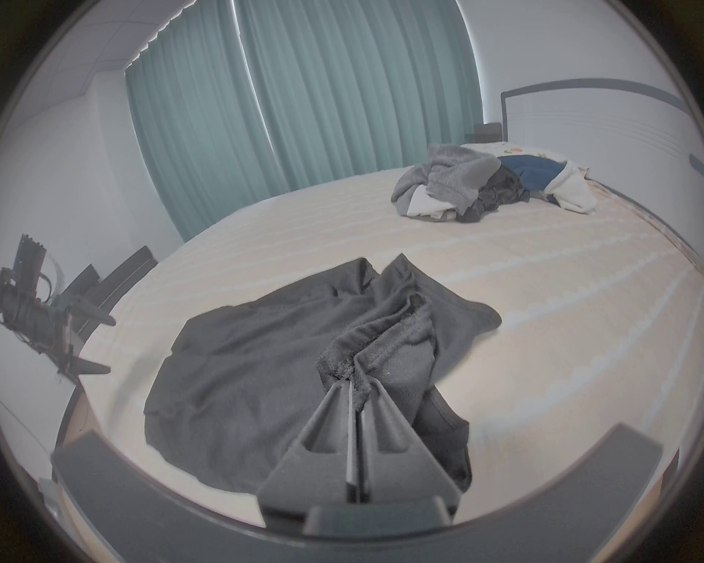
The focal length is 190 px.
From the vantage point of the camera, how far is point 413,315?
13.2 centimetres

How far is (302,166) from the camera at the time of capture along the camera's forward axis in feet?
4.558

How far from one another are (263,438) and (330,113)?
67.09 inches

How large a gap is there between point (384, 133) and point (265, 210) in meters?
1.066

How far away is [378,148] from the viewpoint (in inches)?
50.09

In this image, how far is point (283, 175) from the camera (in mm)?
1431

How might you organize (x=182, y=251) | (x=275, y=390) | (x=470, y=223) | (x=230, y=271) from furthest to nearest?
(x=182, y=251)
(x=230, y=271)
(x=470, y=223)
(x=275, y=390)

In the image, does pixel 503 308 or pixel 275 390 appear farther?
pixel 503 308

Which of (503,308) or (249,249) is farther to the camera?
(249,249)

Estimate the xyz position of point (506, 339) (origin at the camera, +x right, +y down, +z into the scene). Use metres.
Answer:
(0.131, 0.049, 0.130)

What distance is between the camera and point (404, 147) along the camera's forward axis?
124.9 cm

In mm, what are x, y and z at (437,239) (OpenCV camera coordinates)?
(133, -66, 277)

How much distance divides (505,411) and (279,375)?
0.161m

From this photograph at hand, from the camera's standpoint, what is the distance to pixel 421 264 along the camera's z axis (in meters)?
0.238

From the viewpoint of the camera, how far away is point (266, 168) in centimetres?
140.3

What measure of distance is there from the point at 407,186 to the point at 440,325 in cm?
37.7

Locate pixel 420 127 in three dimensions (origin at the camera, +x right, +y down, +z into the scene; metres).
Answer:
(0.515, -1.168, 1.140)

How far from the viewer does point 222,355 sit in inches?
5.78

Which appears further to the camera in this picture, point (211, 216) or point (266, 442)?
point (211, 216)

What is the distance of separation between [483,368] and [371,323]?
0.095 metres

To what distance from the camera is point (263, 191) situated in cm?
153.1

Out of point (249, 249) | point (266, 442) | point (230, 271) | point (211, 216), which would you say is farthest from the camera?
point (211, 216)

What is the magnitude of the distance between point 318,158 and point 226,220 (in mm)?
854
